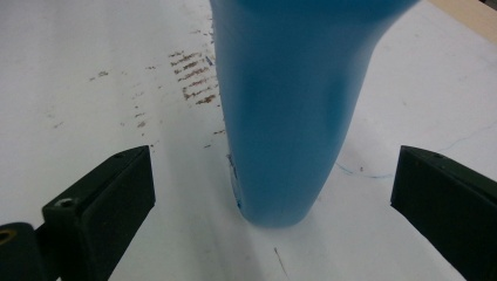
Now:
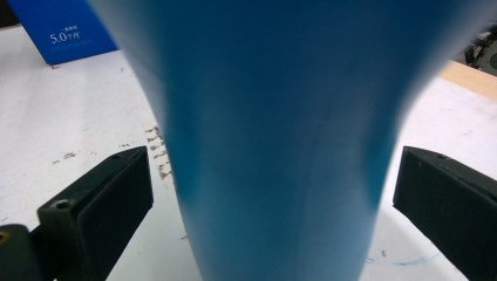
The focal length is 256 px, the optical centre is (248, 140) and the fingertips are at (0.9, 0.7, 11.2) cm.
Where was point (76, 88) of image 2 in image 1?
[97, 7]
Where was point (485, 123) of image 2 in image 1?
[482, 71]
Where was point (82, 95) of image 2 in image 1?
[105, 15]
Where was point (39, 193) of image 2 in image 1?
[83, 105]
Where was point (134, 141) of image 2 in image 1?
[159, 64]
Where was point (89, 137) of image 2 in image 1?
[118, 58]
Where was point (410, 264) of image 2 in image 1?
[380, 177]
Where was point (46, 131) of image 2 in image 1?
[77, 50]
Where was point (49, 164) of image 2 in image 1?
[87, 80]
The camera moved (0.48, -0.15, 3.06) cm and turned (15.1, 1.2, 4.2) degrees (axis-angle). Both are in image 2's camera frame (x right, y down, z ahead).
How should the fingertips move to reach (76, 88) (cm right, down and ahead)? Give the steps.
Match in image 1: (97, 7)
Lens distortion: small
Corrected for the turn = (97, 7) rotated by (-15.1, -1.2, -4.2) degrees = (97, 93)
Disparity in x = 97 - 76 = 21 px
Pixels from centre = 97 - 248 = -151 px
Depth = (focal length * move right - pixels from centre * move ahead) / disparity = (256 * 0.48 - (-151) * 3.06) / 21 = (122.88 - (-462.06)) / 21 = 584.94 / 21 = 27.9 cm
Right of the camera: about -18.9 cm
Down from the camera: about -5.7 cm
From the fingertips = (right, down, depth) - fingertips = (-18.9, -5.7, 27.9) - (0.9, 0.7, 11.2) = (-19.8, -6.4, 16.7) cm
If I closed now, would that point be between the fingertips? no
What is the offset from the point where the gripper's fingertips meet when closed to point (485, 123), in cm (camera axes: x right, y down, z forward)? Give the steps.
Match in image 1: (482, 71)
Lens distortion: small
Corrected for the turn = (482, 71) rotated by (-15.1, -1.2, -4.2) degrees = (460, 125)
Disparity in x = 460 - 485 = -25 px
Pixels from centre = 460 - 248 = 212 px
Depth = (focal length * move right - pixels from centre * move ahead) / disparity = (256 * 0.48 - 212 * 3.06) / (-25) = (122.88 - 648.72) / (-25) = -525.84 / (-25) = 21.0 cm
Right of the camera: about 19.7 cm
Down from the camera: about -1.4 cm
From the fingertips = (right, down, depth) - fingertips = (19.7, -1.4, 21.0) - (0.9, 0.7, 11.2) = (18.8, -2.1, 9.8) cm
If I closed now, would that point be between the fingertips? no
